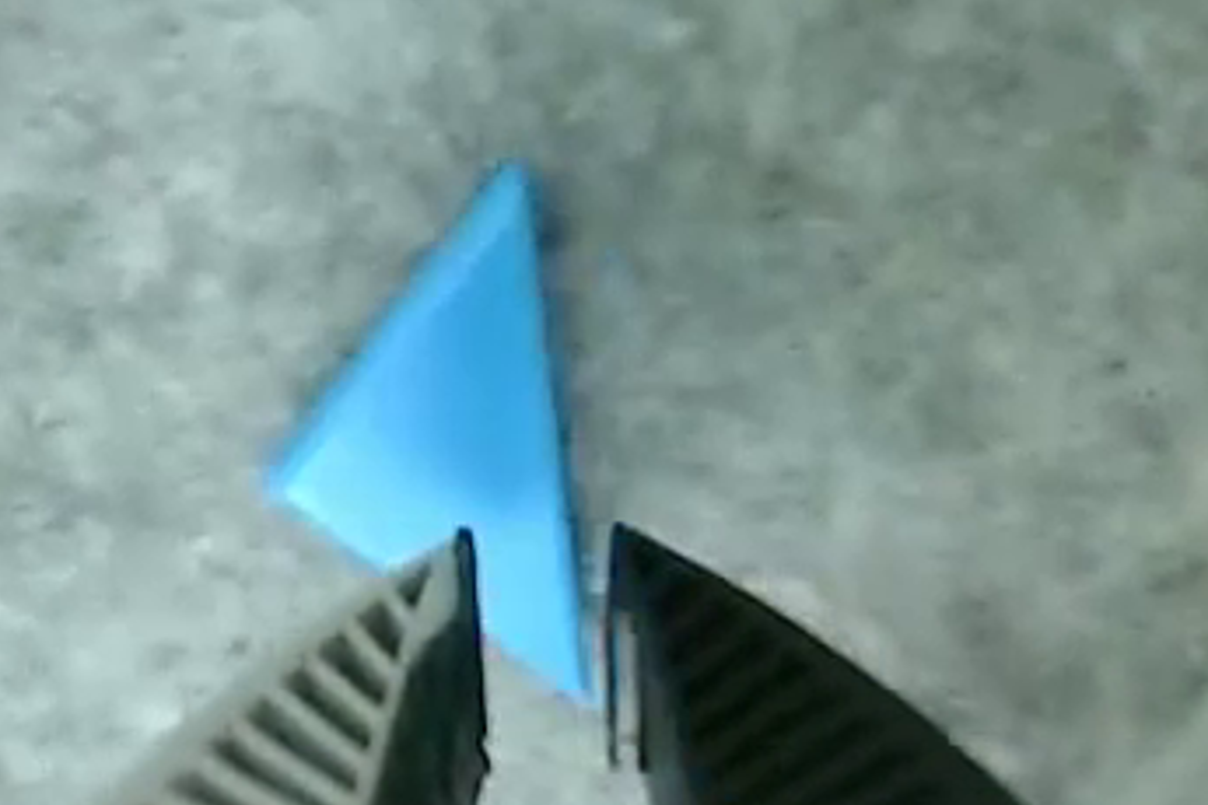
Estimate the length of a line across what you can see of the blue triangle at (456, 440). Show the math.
Actual size: about 2.4 cm
Edge pixels: (278, 462), (556, 428)
Size in pixels = sqrt((556 - 278)^2 + (462 - 428)^2) = 280 px
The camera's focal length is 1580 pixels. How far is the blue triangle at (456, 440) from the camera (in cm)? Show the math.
Distance from the camera = focal length * actual size / size in pixels = 1580 * 2.4 / 280 = 13.5 cm
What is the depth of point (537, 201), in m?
0.133
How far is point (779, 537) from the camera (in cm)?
14.6
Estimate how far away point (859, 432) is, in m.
0.142
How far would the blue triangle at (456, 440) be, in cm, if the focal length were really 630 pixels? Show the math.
Distance from the camera = focal length * actual size / size in pixels = 630 * 2.4 / 280 = 5.4 cm
